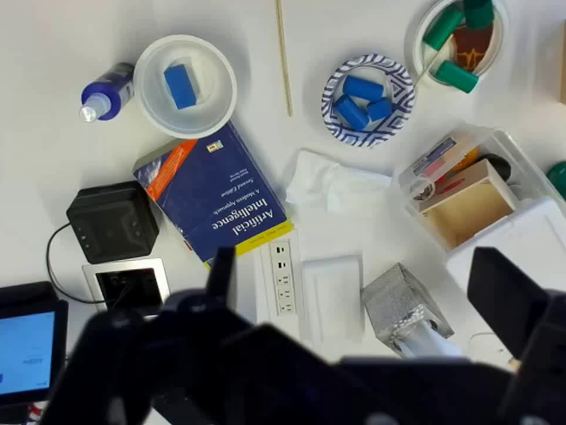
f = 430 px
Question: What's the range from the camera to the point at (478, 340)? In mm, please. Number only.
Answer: 1029

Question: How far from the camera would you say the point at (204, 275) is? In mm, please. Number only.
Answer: 903

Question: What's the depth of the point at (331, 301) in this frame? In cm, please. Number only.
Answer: 94.8

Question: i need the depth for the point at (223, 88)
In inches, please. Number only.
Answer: 27.1

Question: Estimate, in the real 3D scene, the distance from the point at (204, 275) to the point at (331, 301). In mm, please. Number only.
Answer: 281

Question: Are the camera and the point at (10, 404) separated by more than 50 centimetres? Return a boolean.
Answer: True

